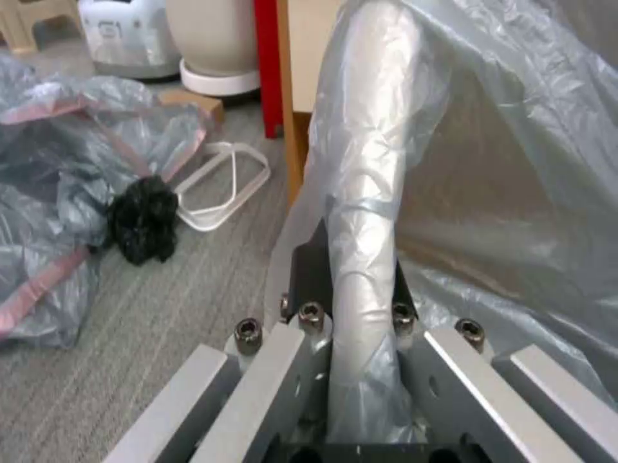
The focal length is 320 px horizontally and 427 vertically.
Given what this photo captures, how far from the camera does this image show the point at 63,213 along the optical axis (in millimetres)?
572

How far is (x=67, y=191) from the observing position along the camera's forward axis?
1.923 ft

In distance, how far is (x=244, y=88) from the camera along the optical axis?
3.365ft

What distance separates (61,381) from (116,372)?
0.081 m

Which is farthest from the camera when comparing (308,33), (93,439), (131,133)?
(131,133)

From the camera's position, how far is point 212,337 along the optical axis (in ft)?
1.742

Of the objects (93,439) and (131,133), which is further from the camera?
(131,133)

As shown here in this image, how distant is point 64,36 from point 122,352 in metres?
1.857

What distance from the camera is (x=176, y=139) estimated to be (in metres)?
0.766

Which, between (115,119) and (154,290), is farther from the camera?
(115,119)

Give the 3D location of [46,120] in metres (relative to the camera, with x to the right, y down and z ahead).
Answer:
(-0.495, -0.158, 0.585)

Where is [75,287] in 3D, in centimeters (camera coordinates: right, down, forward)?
(-41.7, 7.3, 55.6)

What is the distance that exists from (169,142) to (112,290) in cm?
30.0

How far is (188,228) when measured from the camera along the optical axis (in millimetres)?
702

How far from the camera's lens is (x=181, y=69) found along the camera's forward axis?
1057 mm

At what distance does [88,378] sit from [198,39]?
758mm

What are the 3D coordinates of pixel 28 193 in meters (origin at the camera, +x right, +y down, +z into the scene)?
(-0.529, -0.056, 0.586)

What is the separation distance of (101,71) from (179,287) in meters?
1.027

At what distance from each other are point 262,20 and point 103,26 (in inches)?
29.06

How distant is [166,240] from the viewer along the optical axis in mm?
644

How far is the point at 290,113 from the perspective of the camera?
0.408 m

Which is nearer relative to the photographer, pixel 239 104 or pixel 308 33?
pixel 308 33

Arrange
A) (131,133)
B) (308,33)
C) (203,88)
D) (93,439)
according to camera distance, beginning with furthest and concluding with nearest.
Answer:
(203,88) → (131,133) → (93,439) → (308,33)
